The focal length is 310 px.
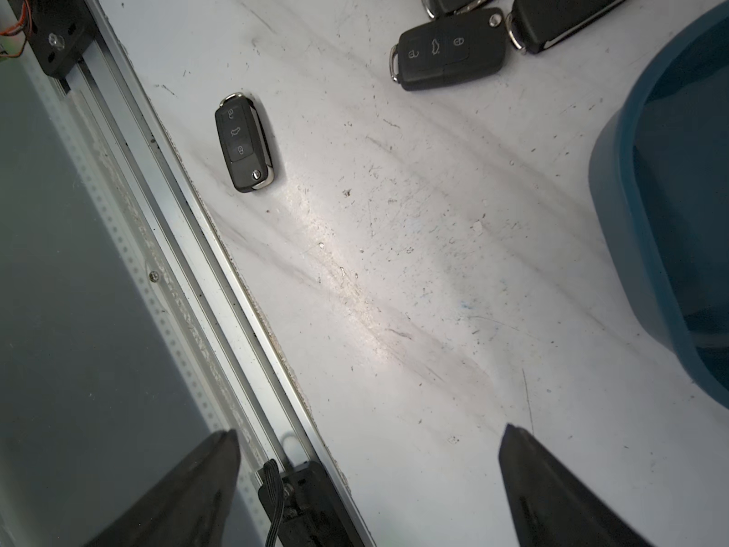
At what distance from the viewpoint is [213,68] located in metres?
0.248

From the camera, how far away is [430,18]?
0.194 metres

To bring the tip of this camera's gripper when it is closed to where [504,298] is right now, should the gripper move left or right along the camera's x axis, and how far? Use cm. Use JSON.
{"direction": "right", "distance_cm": 9.5}

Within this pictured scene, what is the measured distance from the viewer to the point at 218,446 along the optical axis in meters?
0.086

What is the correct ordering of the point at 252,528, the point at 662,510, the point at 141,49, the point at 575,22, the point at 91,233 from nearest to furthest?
the point at 575,22 → the point at 662,510 → the point at 141,49 → the point at 252,528 → the point at 91,233

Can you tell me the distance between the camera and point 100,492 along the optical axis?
0.353 metres

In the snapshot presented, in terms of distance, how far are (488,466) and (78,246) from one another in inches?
16.79

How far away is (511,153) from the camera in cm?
19.7

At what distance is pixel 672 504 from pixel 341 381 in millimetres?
229

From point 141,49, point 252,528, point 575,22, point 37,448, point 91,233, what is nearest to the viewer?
point 575,22

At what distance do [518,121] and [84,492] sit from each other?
0.568m

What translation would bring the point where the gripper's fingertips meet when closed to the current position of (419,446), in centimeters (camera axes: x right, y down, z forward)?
(4.2, 7.5, 14.3)

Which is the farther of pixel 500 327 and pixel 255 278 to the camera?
pixel 255 278

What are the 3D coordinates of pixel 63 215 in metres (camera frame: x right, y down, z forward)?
(-0.311, -0.055, 0.315)

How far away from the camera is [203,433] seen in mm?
296

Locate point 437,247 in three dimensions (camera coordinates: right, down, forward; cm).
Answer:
(5.1, -1.7, 21.7)

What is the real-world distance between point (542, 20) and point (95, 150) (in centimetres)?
37.7

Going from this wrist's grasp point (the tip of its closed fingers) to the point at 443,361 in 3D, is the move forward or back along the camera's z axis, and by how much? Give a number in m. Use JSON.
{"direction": "forward", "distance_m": 0.130}

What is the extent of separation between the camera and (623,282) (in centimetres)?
18.0

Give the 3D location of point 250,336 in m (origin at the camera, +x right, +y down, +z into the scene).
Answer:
(-0.101, 0.052, 0.272)

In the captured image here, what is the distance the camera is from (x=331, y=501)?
0.854 ft

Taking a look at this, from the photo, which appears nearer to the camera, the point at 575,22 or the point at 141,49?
the point at 575,22

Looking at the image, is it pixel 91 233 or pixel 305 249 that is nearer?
pixel 305 249

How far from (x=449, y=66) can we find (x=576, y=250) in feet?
0.434

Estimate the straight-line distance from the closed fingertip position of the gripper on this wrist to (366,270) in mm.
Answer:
148

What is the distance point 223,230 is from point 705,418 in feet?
1.169

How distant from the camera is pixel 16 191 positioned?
0.331 m
